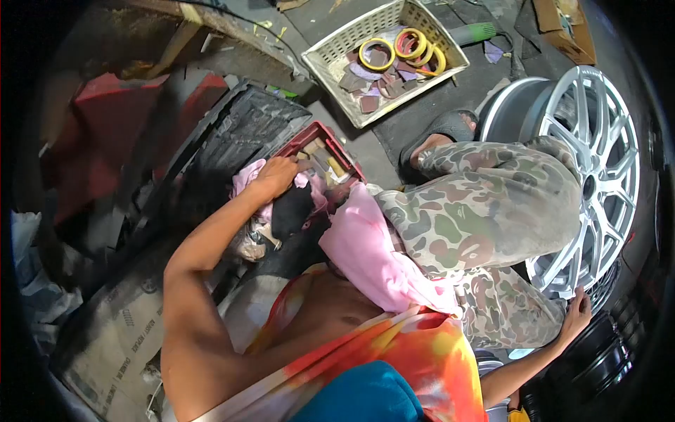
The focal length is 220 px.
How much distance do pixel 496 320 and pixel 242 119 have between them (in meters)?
0.627

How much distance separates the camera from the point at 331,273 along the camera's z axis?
37.0 centimetres

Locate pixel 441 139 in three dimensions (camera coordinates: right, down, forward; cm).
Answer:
(26.4, -21.4, 51.0)

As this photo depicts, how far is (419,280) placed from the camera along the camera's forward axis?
0.269m

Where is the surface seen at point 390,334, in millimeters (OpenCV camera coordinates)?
(53, 130, 214)

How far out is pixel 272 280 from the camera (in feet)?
1.498

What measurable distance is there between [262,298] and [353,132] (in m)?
0.509

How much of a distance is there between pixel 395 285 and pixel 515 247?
0.153m

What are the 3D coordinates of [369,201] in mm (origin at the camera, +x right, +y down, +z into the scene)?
(40, -28, 327)

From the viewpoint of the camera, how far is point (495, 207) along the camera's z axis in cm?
19.4

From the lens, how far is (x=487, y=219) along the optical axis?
201mm

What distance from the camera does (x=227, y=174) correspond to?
18.78 inches

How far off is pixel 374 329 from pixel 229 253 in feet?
1.532

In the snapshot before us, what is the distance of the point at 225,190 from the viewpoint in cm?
52.3

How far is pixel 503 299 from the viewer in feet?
1.137

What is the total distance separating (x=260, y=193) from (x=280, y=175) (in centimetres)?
6.4

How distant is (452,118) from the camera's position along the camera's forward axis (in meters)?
0.491
